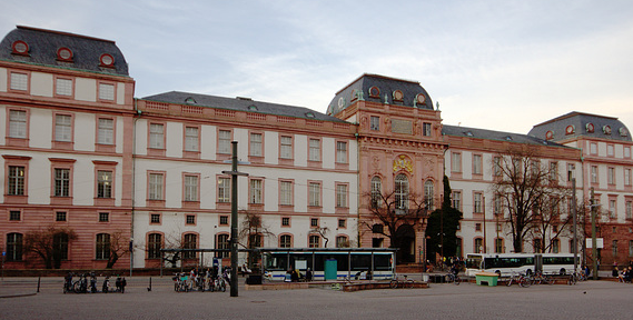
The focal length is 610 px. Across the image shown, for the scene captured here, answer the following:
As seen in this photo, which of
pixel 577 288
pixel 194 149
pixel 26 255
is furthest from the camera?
pixel 194 149

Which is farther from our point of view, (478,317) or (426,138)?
(426,138)

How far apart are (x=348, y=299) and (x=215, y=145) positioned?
32.1 meters

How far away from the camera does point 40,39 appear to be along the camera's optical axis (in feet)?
169

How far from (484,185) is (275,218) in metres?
27.8

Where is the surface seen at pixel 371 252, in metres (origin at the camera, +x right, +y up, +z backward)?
(4.17, -7.11, -46.53)

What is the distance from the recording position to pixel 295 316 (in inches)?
818

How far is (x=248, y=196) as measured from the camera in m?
58.9

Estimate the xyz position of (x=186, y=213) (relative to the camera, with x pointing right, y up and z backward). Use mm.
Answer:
(-12033, -4987, -55939)

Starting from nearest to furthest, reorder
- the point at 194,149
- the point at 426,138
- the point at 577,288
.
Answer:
the point at 577,288, the point at 194,149, the point at 426,138

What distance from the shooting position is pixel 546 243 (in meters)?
76.4

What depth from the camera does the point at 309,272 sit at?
4179 centimetres

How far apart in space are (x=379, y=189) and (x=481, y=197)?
47.9 feet

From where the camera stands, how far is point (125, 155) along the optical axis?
176 ft

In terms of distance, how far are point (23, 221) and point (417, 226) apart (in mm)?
38643

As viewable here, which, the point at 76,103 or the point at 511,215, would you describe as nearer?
the point at 76,103

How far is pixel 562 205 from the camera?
7674 centimetres

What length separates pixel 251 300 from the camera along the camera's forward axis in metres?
27.8

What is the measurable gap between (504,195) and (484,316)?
157 feet

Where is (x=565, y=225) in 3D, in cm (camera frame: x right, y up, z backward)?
(2982, -779, -7300)

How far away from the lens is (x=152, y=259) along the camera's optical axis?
53.3 m

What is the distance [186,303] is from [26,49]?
34.5 metres

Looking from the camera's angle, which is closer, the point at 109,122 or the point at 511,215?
the point at 109,122
